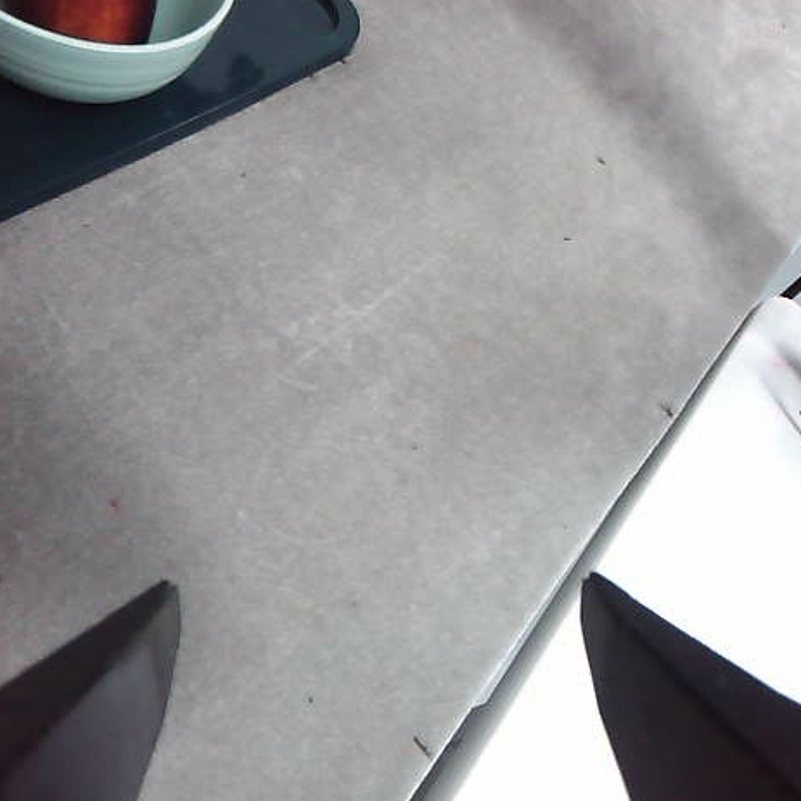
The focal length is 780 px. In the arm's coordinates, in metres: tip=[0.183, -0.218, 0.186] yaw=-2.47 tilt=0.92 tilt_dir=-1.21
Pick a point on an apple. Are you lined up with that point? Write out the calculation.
Apple: at (99, 21)
Going straight down, the gripper lands at: (199, 731)
Error right in the picture ≈ -0.076 m
Error up in the picture ≈ 0.244 m
Picture right, in the arm's axes = (cos(yaw), sin(yaw)) = (cos(-2.47), sin(-2.47)) = (-0.783, -0.622)
Picture up, in the arm's axes = (-sin(yaw), cos(yaw)) = (0.622, -0.783)
Move = error right * picture right + error up * picture up = -0.076 * (-0.783, -0.622) + 0.244 * (0.622, -0.783) = (0.211, -0.144) m
Target = tip + move = (0.183, -0.218) + (0.211, -0.144) = (0.394, -0.362) m
Distance to move = sqrt(0.211^2 + (-0.144)^2) = 0.255 m
Lined up (within 0.02 m)? 0.255 >= 0.02, so no
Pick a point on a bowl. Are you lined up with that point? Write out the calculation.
Bowl: at (56, 64)
Going straight down, the gripper lands at: (199, 731)
Error right in the picture ≈ -0.084 m
Error up in the picture ≈ 0.209 m
Picture right, in the arm's axes = (cos(yaw), sin(yaw)) = (cos(-2.47), sin(-2.47)) = (-0.783, -0.622)
Picture up, in the arm's axes = (-sin(yaw), cos(yaw)) = (0.622, -0.783)
Move = error right * picture right + error up * picture up = -0.084 * (-0.783, -0.622) + 0.209 * (0.622, -0.783) = (0.196, -0.111) m
Target = tip + move = (0.183, -0.218) + (0.196, -0.111) = (0.379, -0.329) m
Distance to move = sqrt(0.196^2 + (-0.111)^2) = 0.225 m
Lined up (within 0.02 m)? 0.225 >= 0.02, so no
